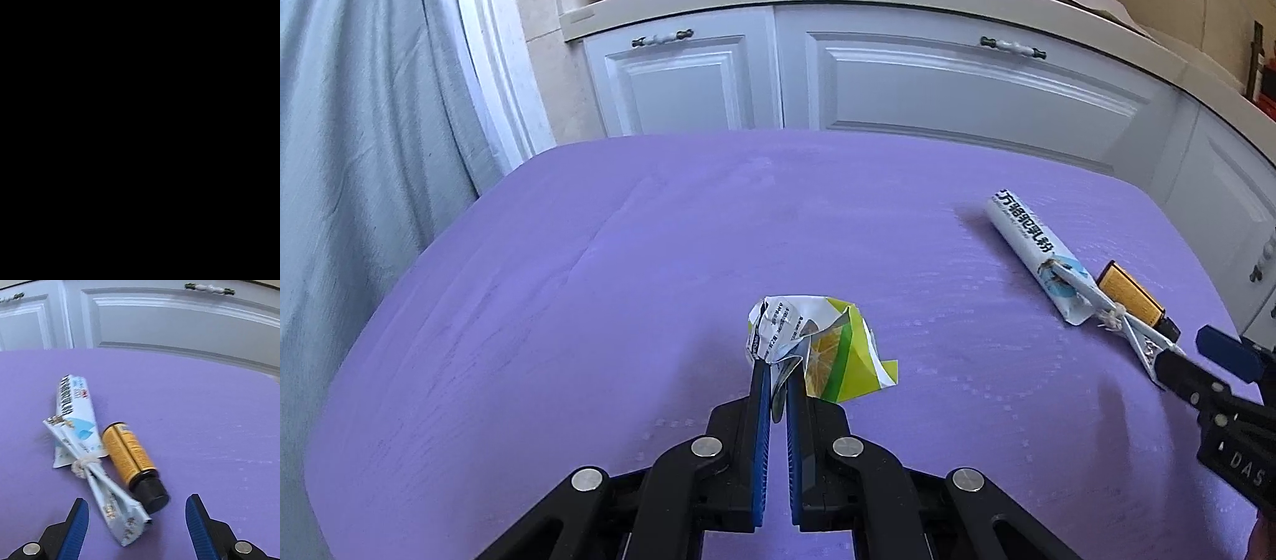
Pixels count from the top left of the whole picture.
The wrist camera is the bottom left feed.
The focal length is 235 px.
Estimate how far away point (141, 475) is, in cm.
14.6
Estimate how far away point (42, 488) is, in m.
0.16
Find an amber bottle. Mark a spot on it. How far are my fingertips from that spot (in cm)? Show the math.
Where the fingertips would meet: pixel (138, 510), depth ≈ 12.9 cm
Amber bottle: pixel (133, 464), depth ≈ 15.1 cm
Forward = object depth - fingertip depth = 15.1 - 12.9 = 2.2 cm
Right of the fingertips ≈ -0.3 cm
Down from the fingertips ≈ -2.5 cm
Total distance = √(forward² + right² + down²) = √(2.2² + (-0.3)² + (-2.5)²) = 3.3 cm
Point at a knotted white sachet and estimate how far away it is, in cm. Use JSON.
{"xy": [88, 456], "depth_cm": 16.6}
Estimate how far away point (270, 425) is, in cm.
20.7
